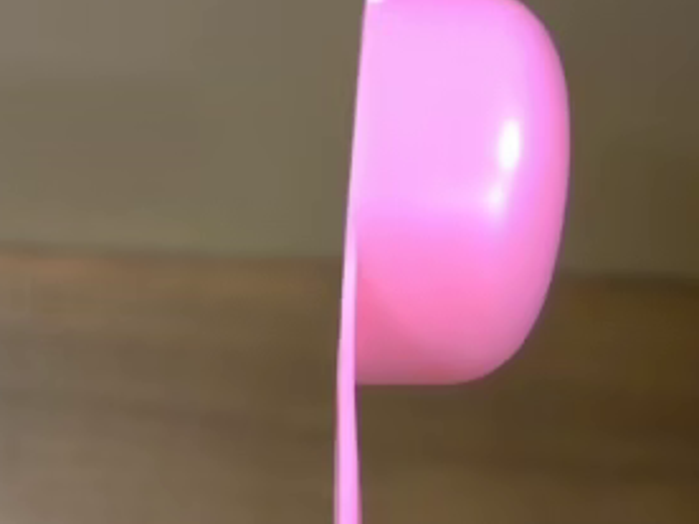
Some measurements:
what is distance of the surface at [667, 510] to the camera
about 43.0 cm

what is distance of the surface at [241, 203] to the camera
about 47.8 cm

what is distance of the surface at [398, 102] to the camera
about 10.6 cm

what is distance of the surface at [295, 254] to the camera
about 51.4 cm

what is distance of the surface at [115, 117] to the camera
about 42.7 cm

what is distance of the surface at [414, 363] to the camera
about 11.4 cm

